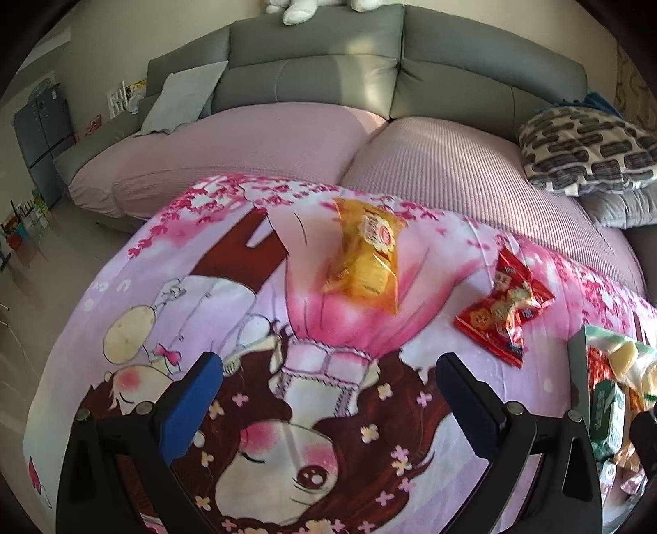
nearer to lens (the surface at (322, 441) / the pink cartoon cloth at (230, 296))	The surface at (322, 441).
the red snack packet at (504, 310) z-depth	0.161 metres.
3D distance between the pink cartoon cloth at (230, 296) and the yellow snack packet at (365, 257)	0.114 metres.
